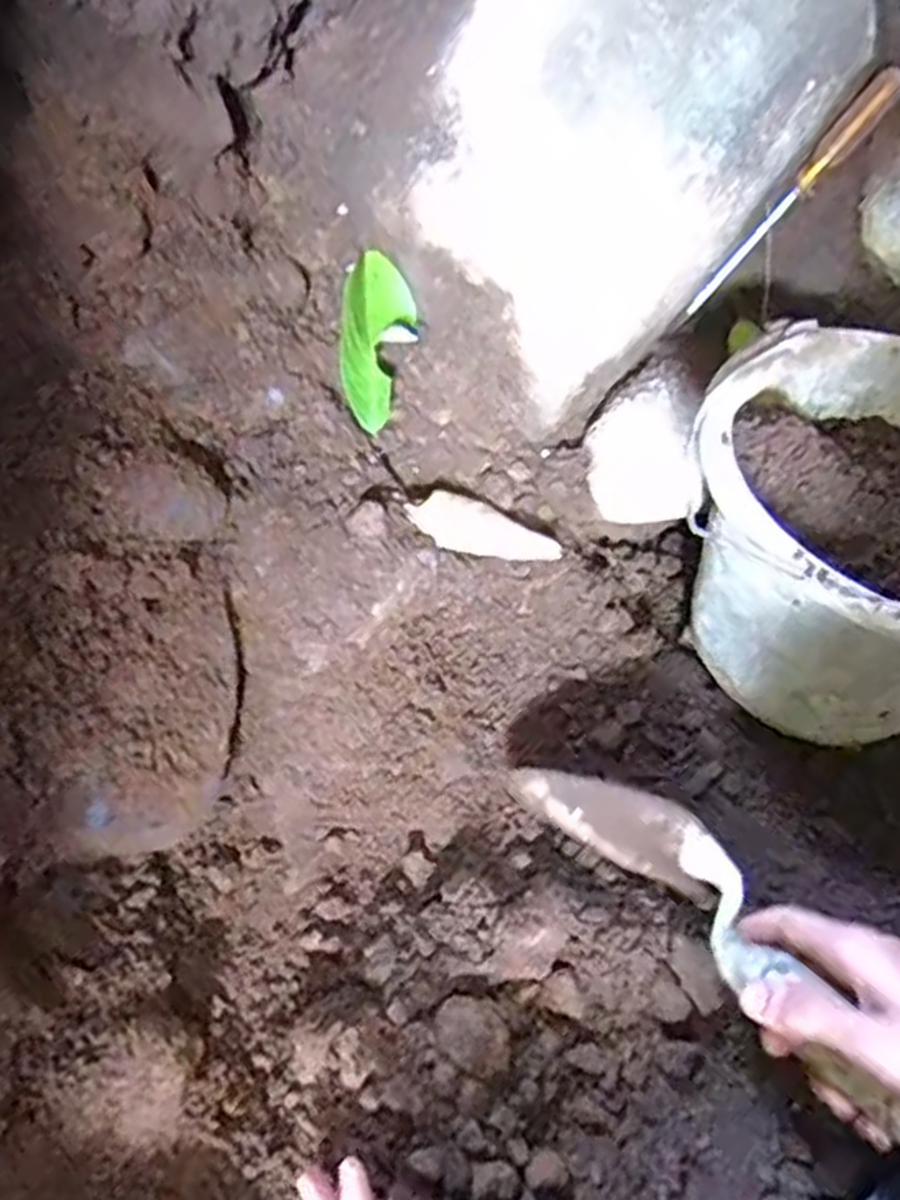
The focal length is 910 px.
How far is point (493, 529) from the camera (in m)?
0.580
